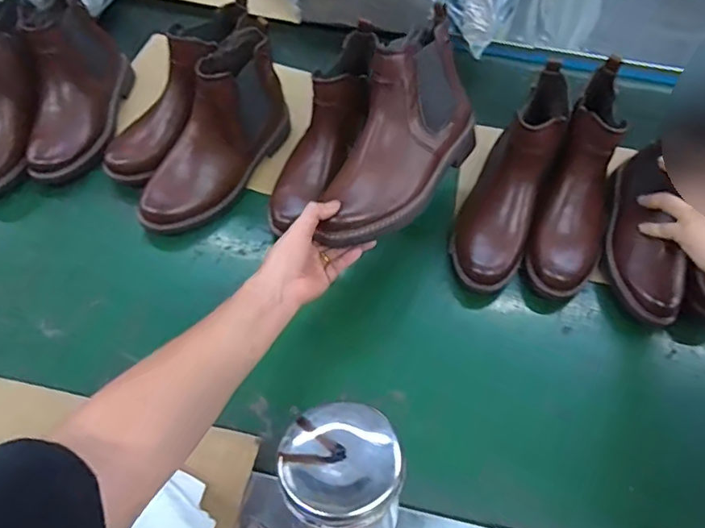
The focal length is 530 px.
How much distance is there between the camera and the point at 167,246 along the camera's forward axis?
2.338ft

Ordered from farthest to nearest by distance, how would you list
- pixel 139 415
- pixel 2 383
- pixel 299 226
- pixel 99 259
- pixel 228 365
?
pixel 99 259 > pixel 2 383 > pixel 299 226 > pixel 228 365 > pixel 139 415

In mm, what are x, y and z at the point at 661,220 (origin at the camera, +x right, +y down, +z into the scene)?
(387, -54, 646)

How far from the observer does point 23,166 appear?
74.6cm

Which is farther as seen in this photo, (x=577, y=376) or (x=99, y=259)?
(x=99, y=259)

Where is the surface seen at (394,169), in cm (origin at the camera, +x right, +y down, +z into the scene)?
(4.9, -11.0, 61.3)

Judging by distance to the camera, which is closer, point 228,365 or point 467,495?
point 228,365

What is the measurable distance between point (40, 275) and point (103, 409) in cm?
38.2

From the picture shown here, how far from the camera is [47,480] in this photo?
0.309m

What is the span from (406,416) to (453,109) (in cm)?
37.7

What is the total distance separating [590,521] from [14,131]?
2.842 ft

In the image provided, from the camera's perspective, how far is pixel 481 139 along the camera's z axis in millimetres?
773

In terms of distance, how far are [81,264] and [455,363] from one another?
1.628 ft

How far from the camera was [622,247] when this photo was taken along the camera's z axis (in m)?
0.673

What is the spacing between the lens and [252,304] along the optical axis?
0.510 metres

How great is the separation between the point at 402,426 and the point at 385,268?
0.205 metres

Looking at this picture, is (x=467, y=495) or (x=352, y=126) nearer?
(x=467, y=495)

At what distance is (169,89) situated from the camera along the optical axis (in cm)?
72.1

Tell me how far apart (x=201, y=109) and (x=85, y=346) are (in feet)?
1.066

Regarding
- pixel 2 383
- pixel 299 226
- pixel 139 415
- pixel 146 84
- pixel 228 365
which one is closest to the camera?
pixel 139 415

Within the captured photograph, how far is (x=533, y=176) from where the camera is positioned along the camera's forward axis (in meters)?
0.656

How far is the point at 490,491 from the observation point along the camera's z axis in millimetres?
600

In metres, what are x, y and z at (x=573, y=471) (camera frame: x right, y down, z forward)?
(0.242, 0.227, 0.572)
